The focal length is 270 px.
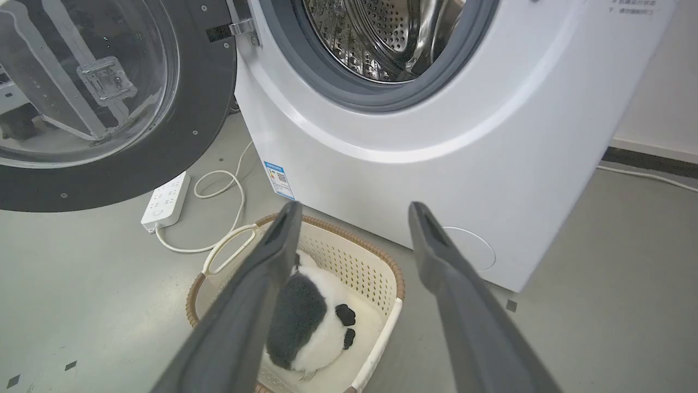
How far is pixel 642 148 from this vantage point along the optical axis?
639mm

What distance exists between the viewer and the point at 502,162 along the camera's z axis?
1.070 ft

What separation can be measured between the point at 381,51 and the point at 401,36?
6.2 centimetres

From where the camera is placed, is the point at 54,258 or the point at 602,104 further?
the point at 54,258

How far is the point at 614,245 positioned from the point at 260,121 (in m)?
0.78

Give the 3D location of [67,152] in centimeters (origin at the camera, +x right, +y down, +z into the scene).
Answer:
(-38.6, -5.6, 35.3)

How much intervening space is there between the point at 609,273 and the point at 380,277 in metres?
0.45

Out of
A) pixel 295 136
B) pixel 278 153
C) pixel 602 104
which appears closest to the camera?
pixel 602 104

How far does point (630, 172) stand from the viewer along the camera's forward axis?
660 mm

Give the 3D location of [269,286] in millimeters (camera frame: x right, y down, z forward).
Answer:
(-23, 27, 78)

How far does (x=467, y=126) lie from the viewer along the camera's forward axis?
1.105 ft

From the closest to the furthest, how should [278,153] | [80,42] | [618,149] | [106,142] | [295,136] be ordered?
[80,42], [106,142], [295,136], [278,153], [618,149]

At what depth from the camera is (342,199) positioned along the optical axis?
57.1 centimetres

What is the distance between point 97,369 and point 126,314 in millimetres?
109

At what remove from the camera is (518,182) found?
330 mm

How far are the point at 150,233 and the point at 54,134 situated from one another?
1.524 ft

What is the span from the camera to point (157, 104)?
410 millimetres

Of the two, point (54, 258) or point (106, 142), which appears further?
point (54, 258)

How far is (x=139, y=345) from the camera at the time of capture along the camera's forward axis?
50.3 cm

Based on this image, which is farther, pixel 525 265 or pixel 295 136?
pixel 295 136

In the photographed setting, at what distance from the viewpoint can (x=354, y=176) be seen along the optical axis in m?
0.50

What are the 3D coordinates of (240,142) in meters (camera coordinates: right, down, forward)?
(-0.429, -0.202, 1.068)

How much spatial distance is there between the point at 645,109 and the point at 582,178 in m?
0.57
